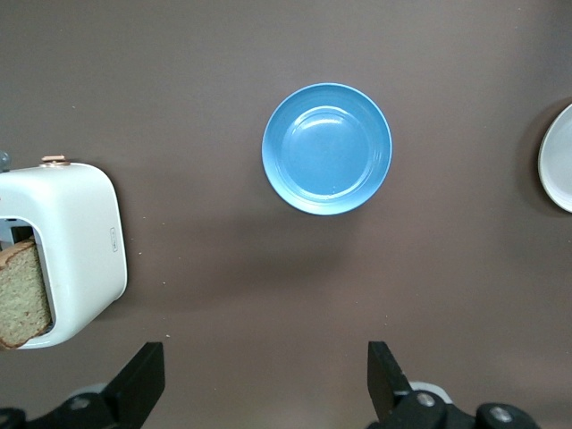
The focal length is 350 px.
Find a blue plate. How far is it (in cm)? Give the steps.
Position in the image: (326, 142)
Endpoints: (280, 195), (373, 102)
Span in the image = √((373 - 280)² + (195 - 102)²) = 132 px
True span ≈ 19.7 cm
Depth = focal length × true span / span in the image = 350 × 19.7 / 132 = 52.2 cm
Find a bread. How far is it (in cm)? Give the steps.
Position in the image: (24, 308)
Endpoints: (25, 240), (25, 341)
Span in the image = 341 - 240 = 101 px
True span ≈ 11.7 cm
Depth = focal length × true span / span in the image = 350 × 11.7 / 101 = 40.5 cm
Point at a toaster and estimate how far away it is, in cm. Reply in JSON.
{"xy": [60, 201], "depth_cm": 41.7}
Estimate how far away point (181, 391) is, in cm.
64.0
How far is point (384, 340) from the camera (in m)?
0.627
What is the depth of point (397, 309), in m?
0.615
